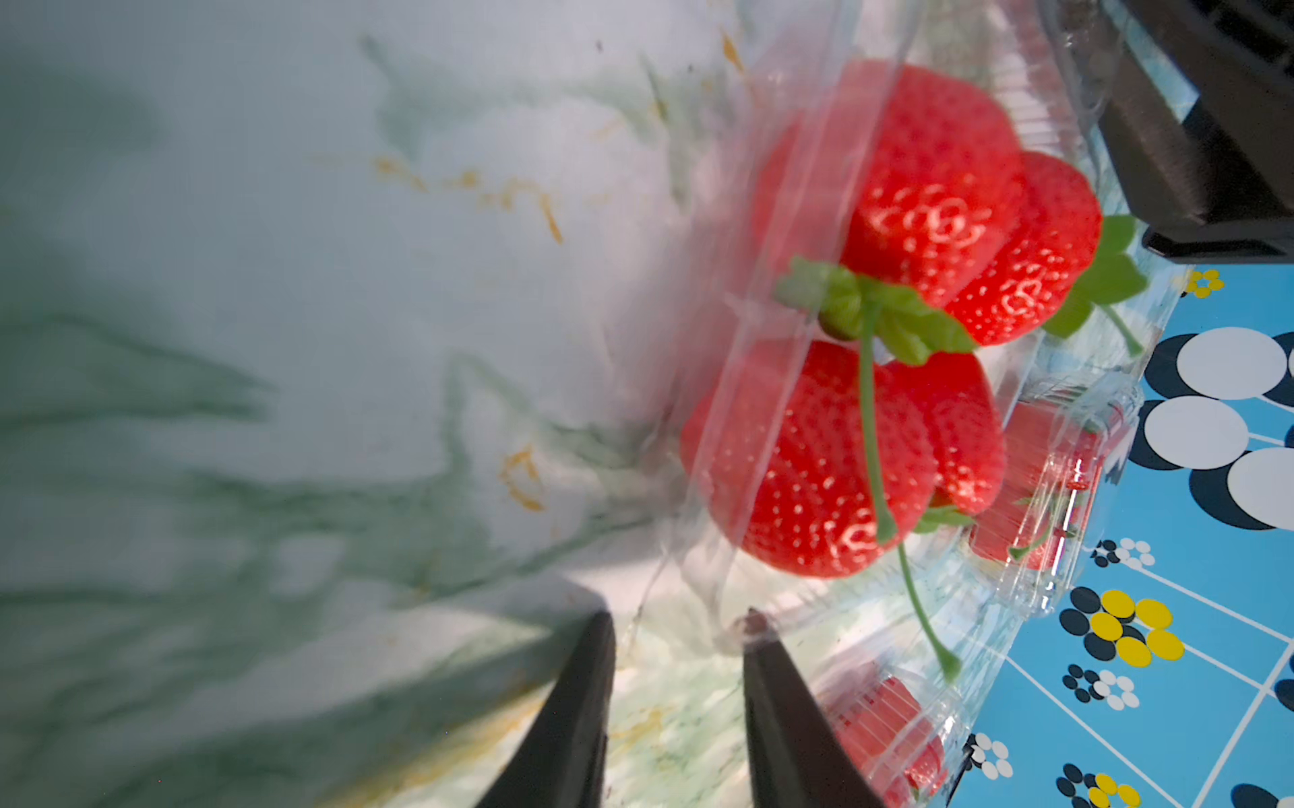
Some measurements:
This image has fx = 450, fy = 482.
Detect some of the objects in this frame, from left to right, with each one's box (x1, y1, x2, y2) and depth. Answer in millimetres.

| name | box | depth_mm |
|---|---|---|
| red strawberry | [752, 61, 1022, 308] | 73 |
| red strawberry | [825, 677, 946, 808] | 181 |
| red strawberry | [945, 152, 1103, 345] | 93 |
| red strawberry | [970, 402, 1103, 570] | 202 |

